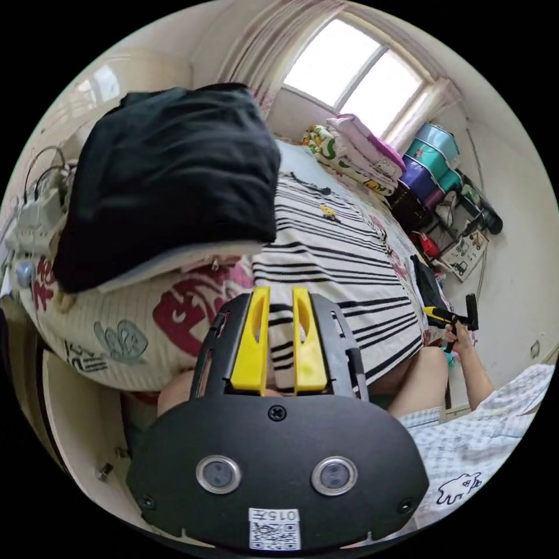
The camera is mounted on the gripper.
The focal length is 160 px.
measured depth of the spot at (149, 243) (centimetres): 10.8
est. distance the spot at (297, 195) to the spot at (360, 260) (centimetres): 31.1
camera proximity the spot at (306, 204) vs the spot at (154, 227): spot at (154, 227)
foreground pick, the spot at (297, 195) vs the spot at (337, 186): spot at (297, 195)
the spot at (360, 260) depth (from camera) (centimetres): 47.6
